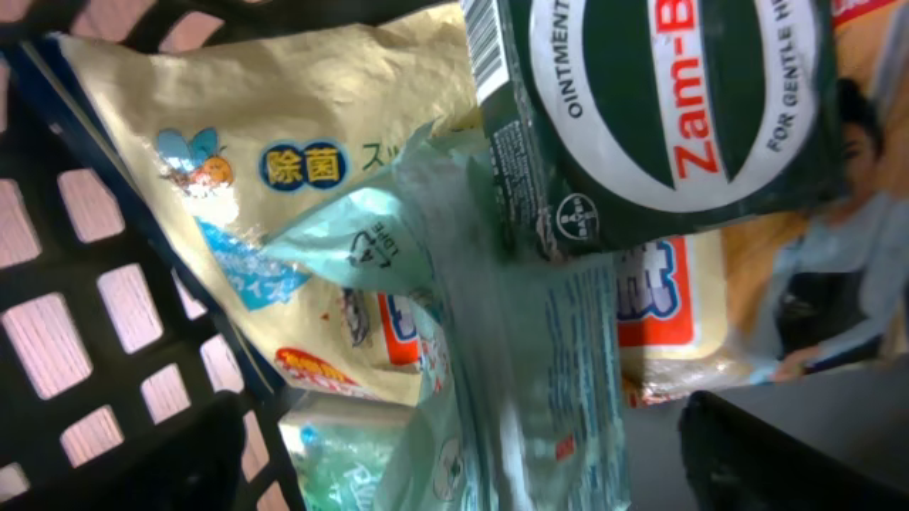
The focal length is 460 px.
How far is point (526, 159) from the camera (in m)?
0.091
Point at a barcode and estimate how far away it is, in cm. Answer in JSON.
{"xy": [480, 58], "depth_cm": 9.2}
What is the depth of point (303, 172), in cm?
11.1
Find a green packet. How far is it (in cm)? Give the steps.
Pixel: (658, 100)
Opposite edges: (487, 131), (833, 102)
Size in pixels = √((833 - 487)² + (131 - 102)²) = 347 px
Actual size ≈ 6.2 cm
Distance from the camera = focal length · actual size / size in pixels = 460 · 6.2 / 347 = 8.2 cm
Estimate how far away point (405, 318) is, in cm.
13.5
